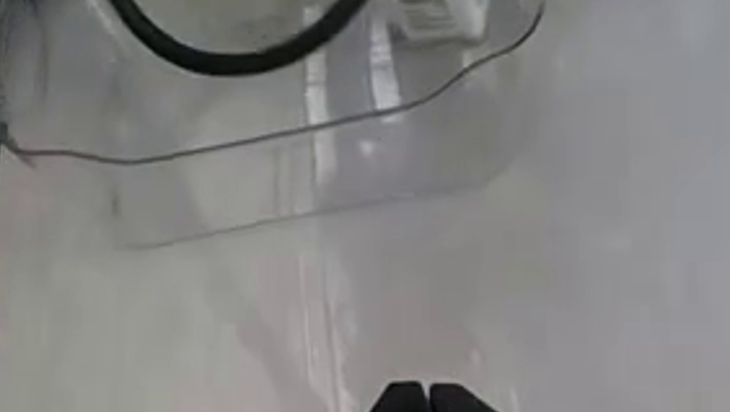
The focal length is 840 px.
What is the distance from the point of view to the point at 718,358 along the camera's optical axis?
0.386 m

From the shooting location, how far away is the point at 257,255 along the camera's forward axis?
45.4 centimetres

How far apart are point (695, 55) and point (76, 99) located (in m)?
0.370

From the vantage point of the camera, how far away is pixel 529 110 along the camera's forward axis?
1.558 ft

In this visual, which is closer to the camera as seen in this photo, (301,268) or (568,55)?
(301,268)

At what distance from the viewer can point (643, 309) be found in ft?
1.328

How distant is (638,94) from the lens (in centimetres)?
47.0

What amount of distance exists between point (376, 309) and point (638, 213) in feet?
0.466

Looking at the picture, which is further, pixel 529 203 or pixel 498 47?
pixel 498 47

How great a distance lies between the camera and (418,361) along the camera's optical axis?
1.337 ft

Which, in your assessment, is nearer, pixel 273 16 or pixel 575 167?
pixel 575 167

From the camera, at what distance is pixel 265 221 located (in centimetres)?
46.4

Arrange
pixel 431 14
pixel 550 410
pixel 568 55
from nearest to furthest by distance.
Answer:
pixel 550 410 → pixel 431 14 → pixel 568 55

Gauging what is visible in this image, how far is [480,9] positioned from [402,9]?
4.0cm

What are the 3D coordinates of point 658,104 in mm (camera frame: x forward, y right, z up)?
(464, 160, 54)

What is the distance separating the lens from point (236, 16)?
548 millimetres

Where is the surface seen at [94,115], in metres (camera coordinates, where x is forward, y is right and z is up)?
(0.524, -0.168, 0.056)

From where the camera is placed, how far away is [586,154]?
455 mm

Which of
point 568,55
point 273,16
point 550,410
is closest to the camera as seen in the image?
point 550,410

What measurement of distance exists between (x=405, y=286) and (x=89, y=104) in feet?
0.787

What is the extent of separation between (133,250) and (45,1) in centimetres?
22.1

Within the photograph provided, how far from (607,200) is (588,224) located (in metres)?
0.017

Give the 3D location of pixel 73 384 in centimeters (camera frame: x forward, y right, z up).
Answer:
(43.0, -15.2, -9.3)
